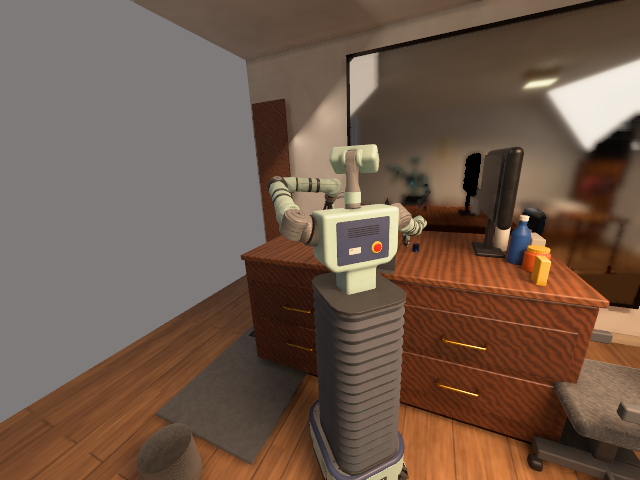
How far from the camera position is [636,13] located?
5.273 feet

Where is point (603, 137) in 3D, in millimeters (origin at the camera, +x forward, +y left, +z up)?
(1817, -2021, 731)

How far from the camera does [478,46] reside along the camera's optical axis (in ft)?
6.39

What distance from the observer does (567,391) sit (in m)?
1.19

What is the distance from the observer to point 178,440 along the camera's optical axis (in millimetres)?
1291

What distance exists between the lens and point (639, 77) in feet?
5.49

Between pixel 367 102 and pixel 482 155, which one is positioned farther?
pixel 367 102

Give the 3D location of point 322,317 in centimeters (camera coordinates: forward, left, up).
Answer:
(107.2, -1.1, -32.6)

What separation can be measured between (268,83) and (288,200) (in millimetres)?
2369

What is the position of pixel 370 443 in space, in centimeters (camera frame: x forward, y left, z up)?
(111.3, -22.1, -88.9)

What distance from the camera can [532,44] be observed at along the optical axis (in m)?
1.83

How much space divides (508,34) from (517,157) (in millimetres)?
1323

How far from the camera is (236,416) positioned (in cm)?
165.0

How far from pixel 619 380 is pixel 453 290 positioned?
2.843 feet

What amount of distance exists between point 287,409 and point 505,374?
1324mm

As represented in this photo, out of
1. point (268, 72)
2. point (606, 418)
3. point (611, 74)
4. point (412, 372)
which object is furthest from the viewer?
point (268, 72)

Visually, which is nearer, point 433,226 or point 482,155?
point 482,155

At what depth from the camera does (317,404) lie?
1.47 m

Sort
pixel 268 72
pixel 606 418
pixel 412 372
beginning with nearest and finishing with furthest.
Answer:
pixel 606 418 → pixel 412 372 → pixel 268 72

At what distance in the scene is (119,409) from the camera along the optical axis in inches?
69.62

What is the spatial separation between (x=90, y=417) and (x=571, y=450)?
2860mm

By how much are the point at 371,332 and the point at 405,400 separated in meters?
1.05

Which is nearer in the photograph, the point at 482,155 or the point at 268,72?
the point at 482,155
